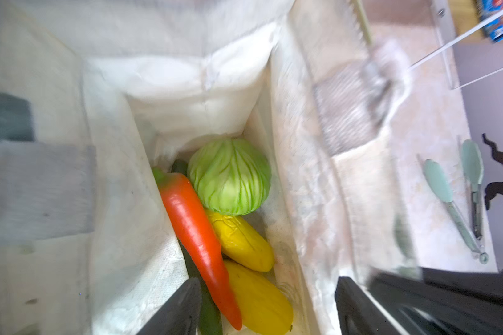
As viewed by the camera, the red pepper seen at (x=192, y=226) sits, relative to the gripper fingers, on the left.
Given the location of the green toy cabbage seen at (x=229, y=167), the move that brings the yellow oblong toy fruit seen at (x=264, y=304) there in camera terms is 4 centimetres to the left, 16 centimetres up and 4 centimetres back.
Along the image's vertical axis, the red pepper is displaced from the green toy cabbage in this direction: down.
